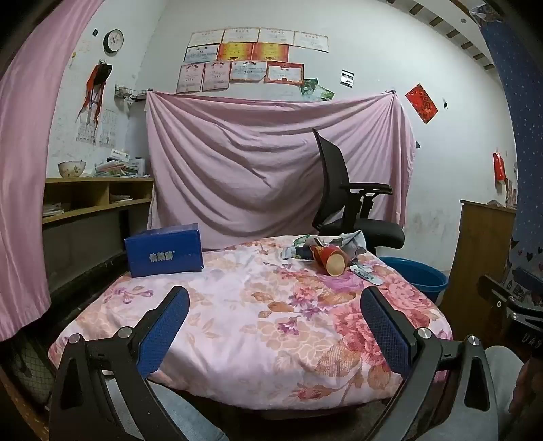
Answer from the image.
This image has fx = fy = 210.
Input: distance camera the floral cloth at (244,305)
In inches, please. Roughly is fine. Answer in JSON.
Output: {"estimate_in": 11}
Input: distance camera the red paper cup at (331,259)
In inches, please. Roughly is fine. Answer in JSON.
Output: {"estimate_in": 15}
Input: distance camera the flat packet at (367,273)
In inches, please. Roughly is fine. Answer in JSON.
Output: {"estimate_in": 15}
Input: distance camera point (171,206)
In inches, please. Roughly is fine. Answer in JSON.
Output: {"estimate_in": 48}
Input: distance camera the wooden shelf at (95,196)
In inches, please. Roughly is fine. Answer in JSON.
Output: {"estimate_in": 29}
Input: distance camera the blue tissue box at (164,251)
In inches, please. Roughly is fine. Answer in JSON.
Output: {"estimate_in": 13}
